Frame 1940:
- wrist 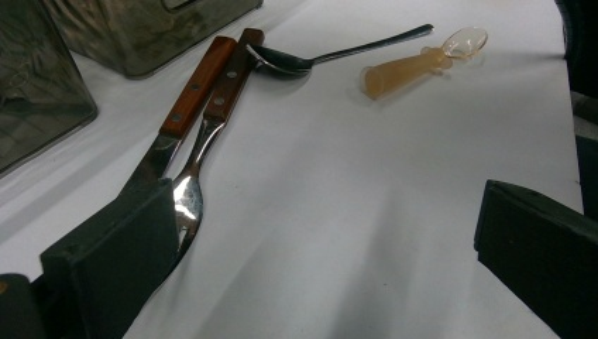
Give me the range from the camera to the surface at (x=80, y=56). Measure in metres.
0.205
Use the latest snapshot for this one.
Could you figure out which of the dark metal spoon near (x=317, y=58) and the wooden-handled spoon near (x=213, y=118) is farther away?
dark metal spoon
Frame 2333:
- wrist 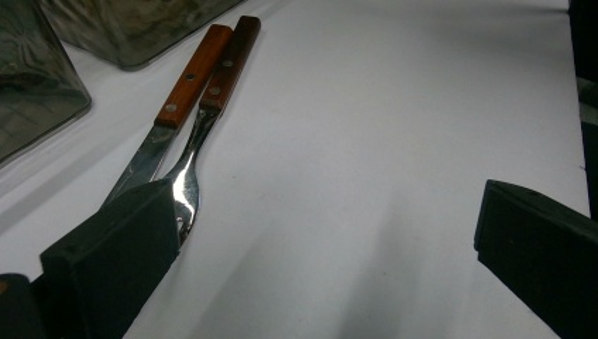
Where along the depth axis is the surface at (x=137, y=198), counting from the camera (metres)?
0.074
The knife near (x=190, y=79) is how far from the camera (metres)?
0.177
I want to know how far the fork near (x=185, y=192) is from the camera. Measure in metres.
0.142
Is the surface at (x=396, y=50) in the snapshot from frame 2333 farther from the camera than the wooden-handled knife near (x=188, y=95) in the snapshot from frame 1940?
Yes
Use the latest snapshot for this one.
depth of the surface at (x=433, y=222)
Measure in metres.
0.146
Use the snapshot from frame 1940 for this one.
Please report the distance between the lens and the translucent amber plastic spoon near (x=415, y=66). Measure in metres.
0.214
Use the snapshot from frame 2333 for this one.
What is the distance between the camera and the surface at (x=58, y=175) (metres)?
0.143
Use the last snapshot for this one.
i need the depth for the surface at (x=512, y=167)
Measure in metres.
0.171
